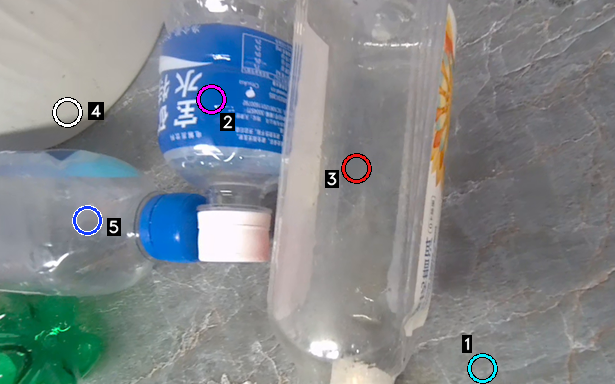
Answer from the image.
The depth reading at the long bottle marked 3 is 14 centimeters.
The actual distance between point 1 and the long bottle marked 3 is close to 11 centimeters.
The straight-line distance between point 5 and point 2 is 8 centimeters.
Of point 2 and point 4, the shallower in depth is point 2.
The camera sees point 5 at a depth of 20 centimeters.
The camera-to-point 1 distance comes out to 17 centimeters.
